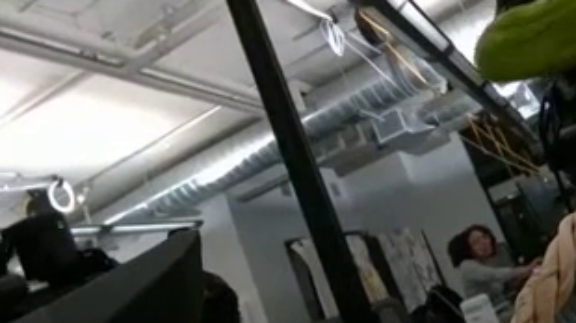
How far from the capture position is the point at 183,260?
0.093 meters

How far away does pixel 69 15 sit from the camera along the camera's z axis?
3530mm

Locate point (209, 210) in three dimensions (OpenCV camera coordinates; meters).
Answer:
(-0.711, 0.449, 5.636)

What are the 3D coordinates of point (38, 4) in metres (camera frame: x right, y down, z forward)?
(-1.350, -0.857, 3.375)

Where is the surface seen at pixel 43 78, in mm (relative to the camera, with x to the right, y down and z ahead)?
(-1535, -527, 3938)

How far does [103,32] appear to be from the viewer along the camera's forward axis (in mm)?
3751

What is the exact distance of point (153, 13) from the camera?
3771 millimetres

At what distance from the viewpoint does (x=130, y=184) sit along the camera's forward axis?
17.658 ft

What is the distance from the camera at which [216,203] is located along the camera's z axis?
5.620 metres

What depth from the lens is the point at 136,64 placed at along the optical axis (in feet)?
12.480

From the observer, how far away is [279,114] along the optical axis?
2.777 feet

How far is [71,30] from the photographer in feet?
11.652
